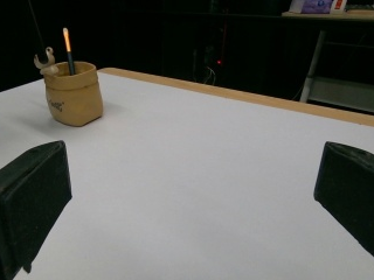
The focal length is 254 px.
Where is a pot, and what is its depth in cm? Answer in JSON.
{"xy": [74, 92], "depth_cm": 34.7}
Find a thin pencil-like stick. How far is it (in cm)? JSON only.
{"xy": [67, 49], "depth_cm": 37.2}
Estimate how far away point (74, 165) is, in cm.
29.3
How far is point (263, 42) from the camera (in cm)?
151.9
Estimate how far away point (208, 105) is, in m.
0.427
